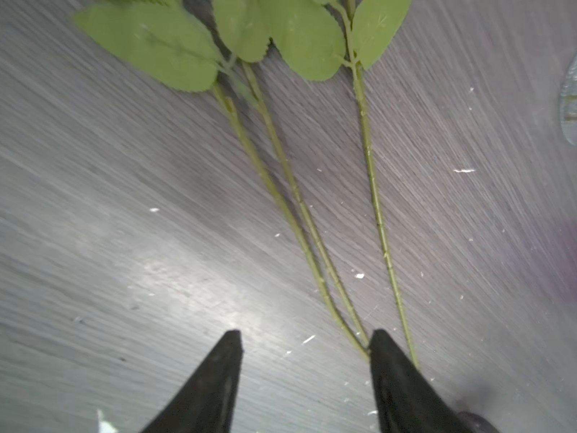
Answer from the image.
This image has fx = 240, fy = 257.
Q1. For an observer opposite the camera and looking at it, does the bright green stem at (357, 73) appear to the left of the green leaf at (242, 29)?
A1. yes

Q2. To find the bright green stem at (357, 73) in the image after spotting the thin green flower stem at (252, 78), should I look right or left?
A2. right

